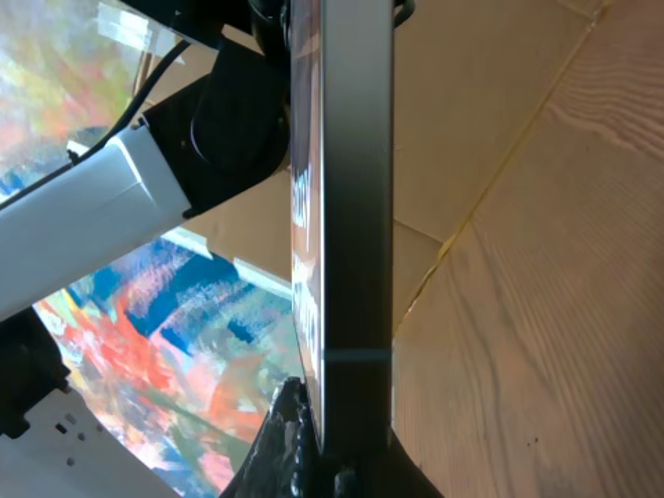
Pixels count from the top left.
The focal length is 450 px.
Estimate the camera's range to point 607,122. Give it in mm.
468 millimeters
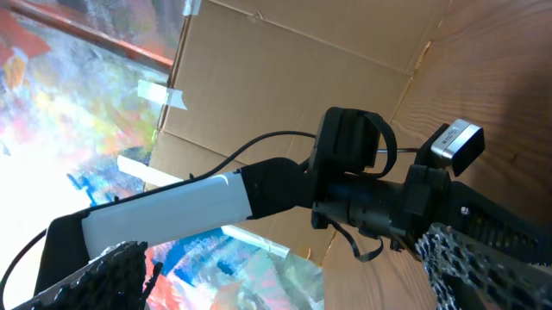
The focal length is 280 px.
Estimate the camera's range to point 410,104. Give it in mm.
631 millimeters
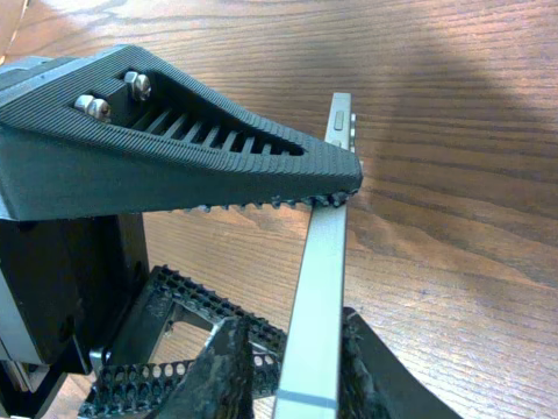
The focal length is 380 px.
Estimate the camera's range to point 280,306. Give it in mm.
259 millimeters
